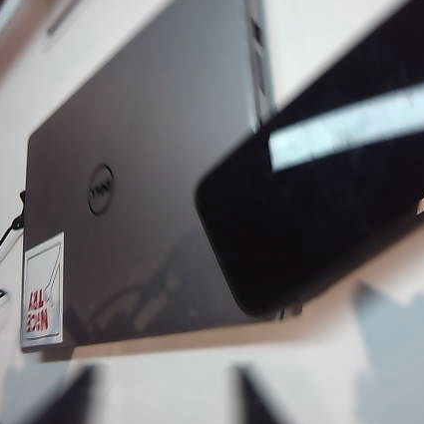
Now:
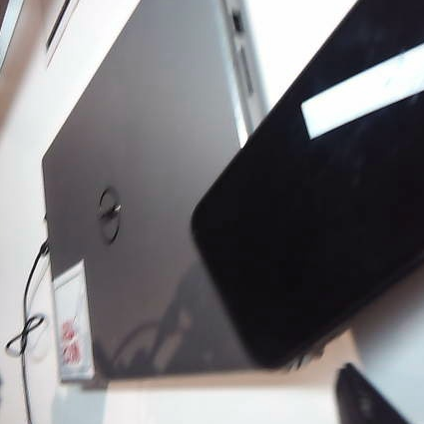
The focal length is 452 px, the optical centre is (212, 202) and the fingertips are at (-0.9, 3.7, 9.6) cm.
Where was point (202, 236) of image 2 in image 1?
[204, 204]
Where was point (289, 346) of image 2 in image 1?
[278, 294]
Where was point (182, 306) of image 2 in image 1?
[170, 270]
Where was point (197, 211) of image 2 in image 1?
[203, 180]
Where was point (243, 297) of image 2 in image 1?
[240, 255]
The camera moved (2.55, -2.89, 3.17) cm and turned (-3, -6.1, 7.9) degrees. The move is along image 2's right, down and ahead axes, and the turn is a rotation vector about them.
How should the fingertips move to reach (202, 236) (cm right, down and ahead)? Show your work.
Same point in image 1: (204, 204)
Lens distortion: small
Without the rotation = (204, 204) rotated by (3, 6.1, -7.9) degrees = (251, 178)
Disparity in y = 178 − 236 = -58 px
Pixels from centre = 178 − 202 = -24 px
Depth = (focal length × move down − pixels from centre × move ahead) ÷ disparity = (452 × (-2.89) − (-24) × 3.17) ÷ (-58) = (-1306.28 − (-76.08)) ÷ (-58) = -1230.2 ÷ (-58) = 21.2 cm
Right of the camera = (x − centre x) × depth ÷ focal length = (202 − 212) × 21.2 ÷ 452 = -0.5 cm
Down from the camera = (y − centre y) × depth ÷ focal length = (236 − 202) × 21.2 ÷ 452 = 1.6 cm
From the fingertips = (right, down, depth) − fingertips = (-0.5, 1.6, 21.2) − (-0.9, 3.7, 9.6) = (0.4, -2.1, 11.6) cm
Would closing now pinch that exact spot? no
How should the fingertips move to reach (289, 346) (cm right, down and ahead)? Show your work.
Same point in image 1: (278, 294)
Lens distortion: small
Without the rotation = (278, 294) rotated by (3, 6.1, -7.9) degrees = (338, 258)
Disparity in y = 258 − 346 = -88 px
Pixels from centre = 258 − 202 = 56 px
Depth = (focal length × move down − pixels from centre × move ahead) ÷ disparity = (452 × (-2.89) − 56 × 3.17) ÷ (-88) = (-1306.28 − 177.52) ÷ (-88) = -1483.8 ÷ (-88) = 16.9 cm
Right of the camera = (x − centre x) × depth ÷ focal length = (289 − 212) × 16.9 ÷ 452 = 2.9 cm
Down from the camera = (y − centre y) × depth ÷ focal length = (346 − 202) × 16.9 ÷ 452 = 5.4 cm
From the fingertips = (right, down, depth) − fingertips = (2.9, 5.4, 16.9) − (-0.9, 3.7, 9.6) = (3.8, 1.7, 7.3) cm
Would closing now pinch that exact spot? no
